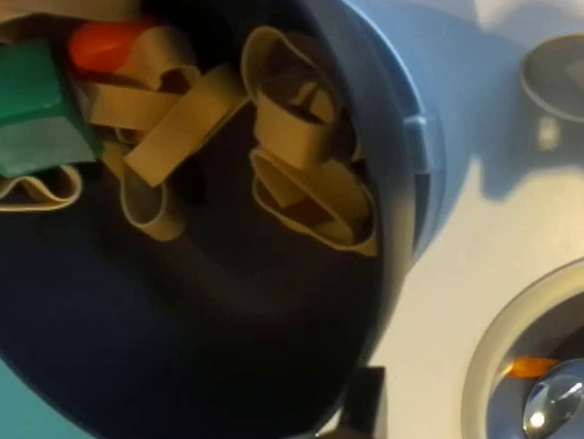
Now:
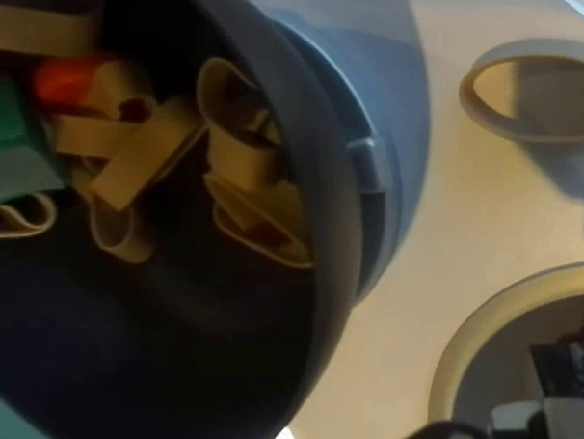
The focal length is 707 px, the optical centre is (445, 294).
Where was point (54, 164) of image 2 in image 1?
[87, 136]
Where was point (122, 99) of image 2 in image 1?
[164, 69]
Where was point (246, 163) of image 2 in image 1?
[298, 138]
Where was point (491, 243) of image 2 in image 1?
[539, 229]
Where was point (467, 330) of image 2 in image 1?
[509, 317]
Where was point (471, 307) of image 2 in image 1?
[515, 294]
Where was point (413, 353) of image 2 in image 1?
[451, 340]
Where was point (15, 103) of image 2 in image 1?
[51, 70]
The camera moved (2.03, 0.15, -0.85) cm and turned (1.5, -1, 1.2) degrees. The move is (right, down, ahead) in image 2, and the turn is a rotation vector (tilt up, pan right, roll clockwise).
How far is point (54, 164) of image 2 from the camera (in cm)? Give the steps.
In image 1: (87, 136)
Lens distortion: small
Corrected for the turn = (87, 136) rotated by (-1.5, 1, -1.2) degrees = (101, 164)
Shift in x = 101 − 54 = 47 px
Pixels from centre = 101 − 445 = -344 px
Depth = (focal length × move right − pixels from centre × move ahead) / shift = (707 × 2.03 − (-344) × (-0.85)) / 47 = (1435.21 − 292.4) / 47 = 1142.81 / 47 = 24.3 cm
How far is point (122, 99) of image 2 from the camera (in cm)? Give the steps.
In image 1: (164, 69)
Lens distortion: small
Corrected for the turn = (164, 69) rotated by (-1.5, 1, -1.2) degrees = (176, 96)
Shift in x = 176 − 122 = 54 px
Pixels from centre = 176 − 445 = -269 px
Depth = (focal length × move right − pixels from centre × move ahead) / shift = (707 × 2.03 − (-269) × (-0.85)) / 54 = (1435.21 − 228.65) / 54 = 1206.56 / 54 = 22.3 cm
